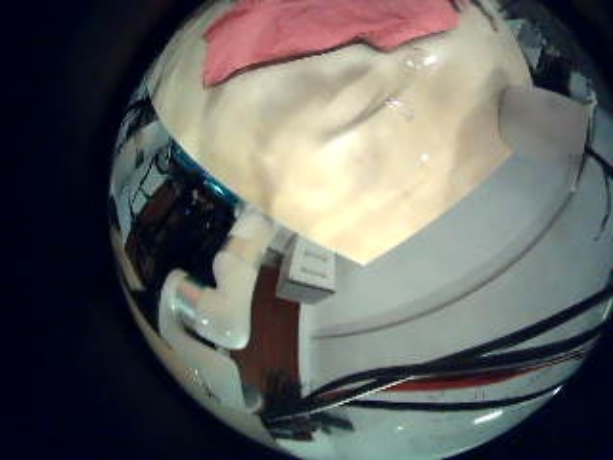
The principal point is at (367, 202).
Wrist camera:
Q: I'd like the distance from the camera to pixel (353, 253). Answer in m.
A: roughly 0.416 metres
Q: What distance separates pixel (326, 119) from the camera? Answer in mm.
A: roughly 203 millimetres
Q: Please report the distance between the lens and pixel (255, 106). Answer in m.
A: roughly 0.164 metres
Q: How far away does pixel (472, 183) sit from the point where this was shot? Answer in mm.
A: roughly 321 millimetres
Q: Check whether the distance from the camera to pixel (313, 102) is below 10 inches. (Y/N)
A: Y
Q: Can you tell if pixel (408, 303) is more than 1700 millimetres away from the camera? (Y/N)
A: N
